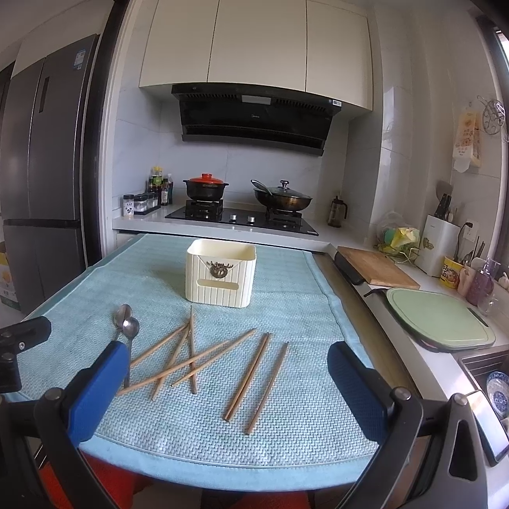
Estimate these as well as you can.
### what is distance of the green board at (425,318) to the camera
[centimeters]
around 43.3 centimeters

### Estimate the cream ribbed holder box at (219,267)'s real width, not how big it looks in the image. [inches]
around 6.2 inches

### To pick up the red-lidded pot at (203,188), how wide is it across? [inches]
around 8.2 inches

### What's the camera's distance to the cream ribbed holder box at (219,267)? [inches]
around 21.6 inches

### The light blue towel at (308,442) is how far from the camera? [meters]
around 0.263 meters

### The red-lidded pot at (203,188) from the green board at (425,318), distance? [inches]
around 45.0 inches

